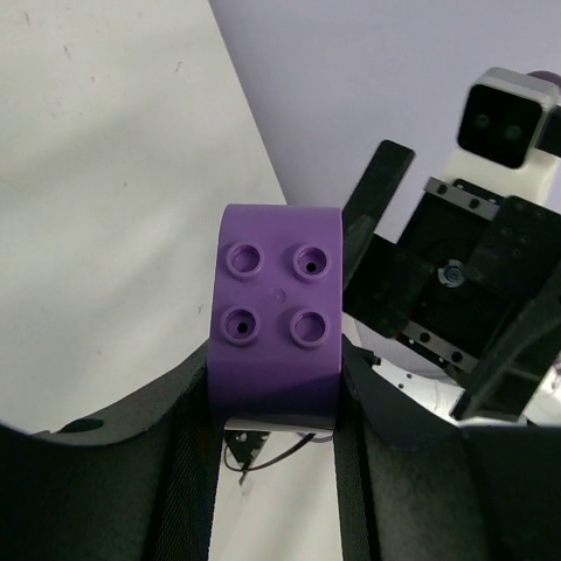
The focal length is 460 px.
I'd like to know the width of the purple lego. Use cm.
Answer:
3.1cm.
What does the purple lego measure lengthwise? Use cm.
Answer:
5.8cm.
